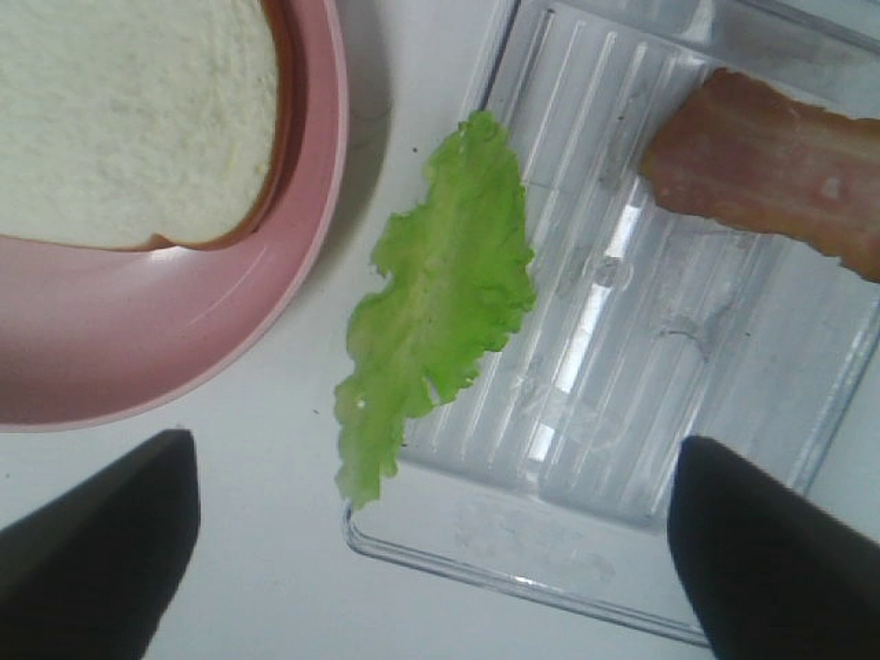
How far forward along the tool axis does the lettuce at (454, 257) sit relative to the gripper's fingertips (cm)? 9 centimeters
